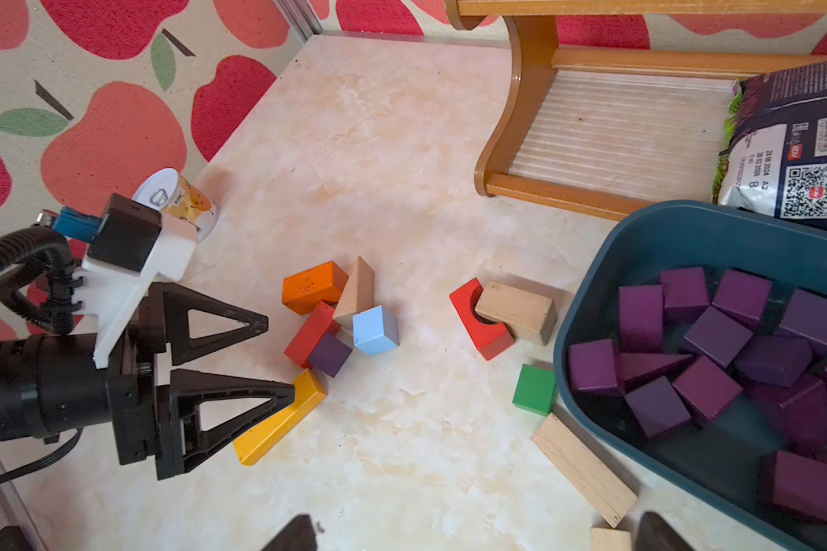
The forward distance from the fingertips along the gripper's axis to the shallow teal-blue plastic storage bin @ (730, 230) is 20.0 centimeters.
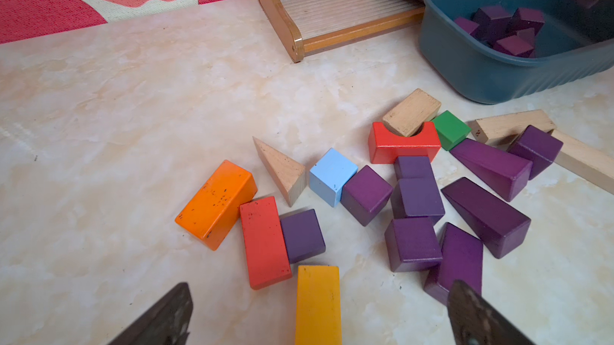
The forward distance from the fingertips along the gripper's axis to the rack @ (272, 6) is 32.9 centimeters.
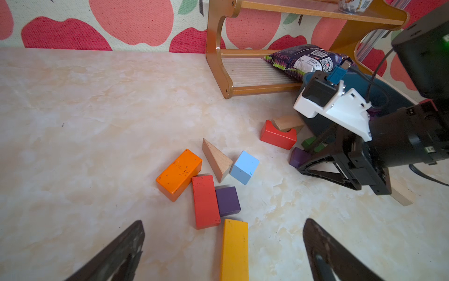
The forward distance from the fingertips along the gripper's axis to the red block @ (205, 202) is 8.2 centimeters.
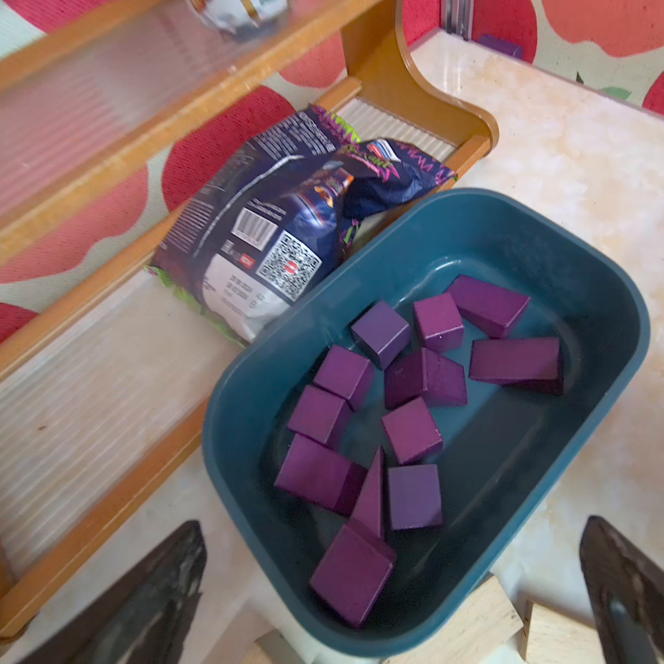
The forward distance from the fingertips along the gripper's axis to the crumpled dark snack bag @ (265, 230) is 18.0 centimeters.
